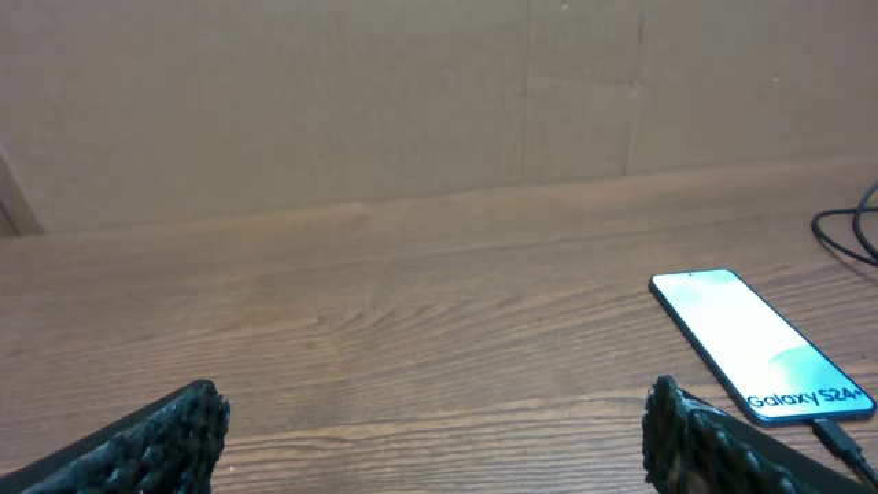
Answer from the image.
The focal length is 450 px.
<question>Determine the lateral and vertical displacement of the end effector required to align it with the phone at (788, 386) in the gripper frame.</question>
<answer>Right by 8.9 in; down by 5.3 in.</answer>
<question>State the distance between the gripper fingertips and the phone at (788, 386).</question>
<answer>11.9 in.</answer>
